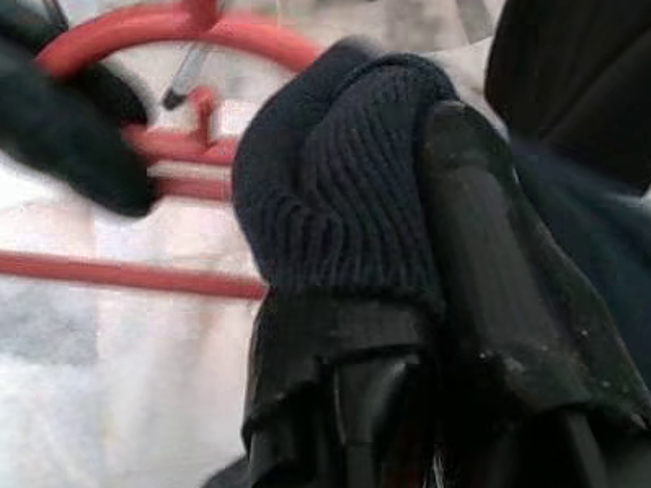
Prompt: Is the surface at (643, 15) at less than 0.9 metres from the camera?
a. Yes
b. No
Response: a

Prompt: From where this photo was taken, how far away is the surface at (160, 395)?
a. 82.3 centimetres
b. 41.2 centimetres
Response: a

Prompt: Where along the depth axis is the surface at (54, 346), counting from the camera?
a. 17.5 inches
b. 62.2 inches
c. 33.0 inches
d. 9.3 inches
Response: c

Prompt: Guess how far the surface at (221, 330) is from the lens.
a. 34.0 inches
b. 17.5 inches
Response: a

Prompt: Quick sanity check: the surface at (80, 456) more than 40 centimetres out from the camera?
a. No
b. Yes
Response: b

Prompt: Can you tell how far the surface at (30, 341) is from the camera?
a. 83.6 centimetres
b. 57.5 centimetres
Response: a

